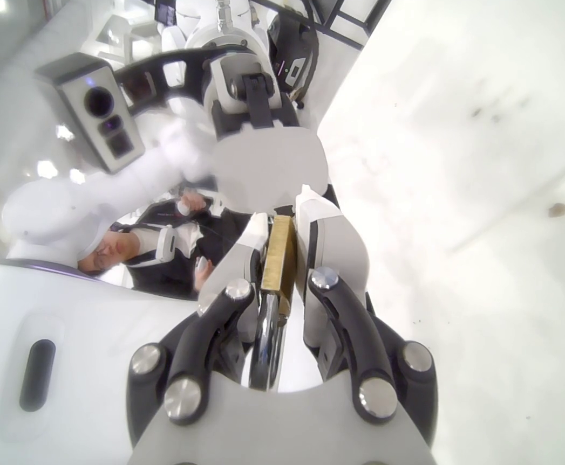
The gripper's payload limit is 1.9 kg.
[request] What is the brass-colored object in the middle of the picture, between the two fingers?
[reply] A padlock
[request] Estimate how far from the lens the spot at pixel x=111, y=188 is. Report lengths in centimetres.
[reply] That's 44.0 centimetres.
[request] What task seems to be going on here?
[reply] Gripping and holding an object
[request] Report the depth difference of the spot at pixel x=117, y=377 with respect to the padlock located at x=279, y=256. Report lengths in centimetres.
[reply] Roughly 20.3 centimetres.
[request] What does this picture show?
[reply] A robot gripper holds a brass-colored object with a silver metal loop above a white surface, with white robot arms and a person in dark clothing in the background.
[request] Tell me how far into the scene the spot at pixel x=81, y=417 sits, measured from the camera. Report lengths in centimetres.
[reply] Somewhere near 26.6 centimetres.
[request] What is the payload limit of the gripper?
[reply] The gripper's payload limit is 1.9 kg.
